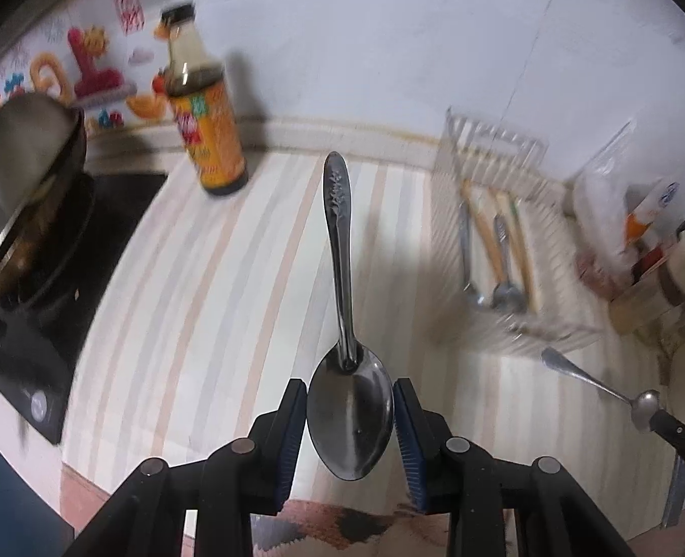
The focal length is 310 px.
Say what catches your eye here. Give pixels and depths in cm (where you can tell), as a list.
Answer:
- steel wok (8, 181)
- black stove (43, 347)
- large shiny steel spoon (346, 347): 11.9 cm
- white wire rack (477, 175)

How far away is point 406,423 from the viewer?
8.9 cm

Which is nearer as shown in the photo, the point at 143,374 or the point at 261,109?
the point at 143,374

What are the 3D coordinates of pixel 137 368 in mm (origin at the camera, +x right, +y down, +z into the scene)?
(-216, 89, 261)

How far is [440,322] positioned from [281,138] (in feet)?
1.052

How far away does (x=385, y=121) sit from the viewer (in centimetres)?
36.0

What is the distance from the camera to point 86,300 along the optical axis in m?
0.291

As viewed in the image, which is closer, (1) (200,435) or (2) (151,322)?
(1) (200,435)

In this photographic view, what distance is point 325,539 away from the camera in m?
0.197

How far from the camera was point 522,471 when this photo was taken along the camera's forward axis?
0.198 ft

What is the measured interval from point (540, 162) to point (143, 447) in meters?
0.580

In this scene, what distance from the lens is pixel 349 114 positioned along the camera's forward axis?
1.186 ft

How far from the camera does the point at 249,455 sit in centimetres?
6.7

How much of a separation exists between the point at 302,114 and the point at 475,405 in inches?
15.85

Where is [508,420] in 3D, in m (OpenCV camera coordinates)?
(0.165, 0.137, 0.249)

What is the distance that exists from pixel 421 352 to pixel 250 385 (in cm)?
16.4

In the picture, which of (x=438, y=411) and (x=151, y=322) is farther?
(x=151, y=322)

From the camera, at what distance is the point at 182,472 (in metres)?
0.062
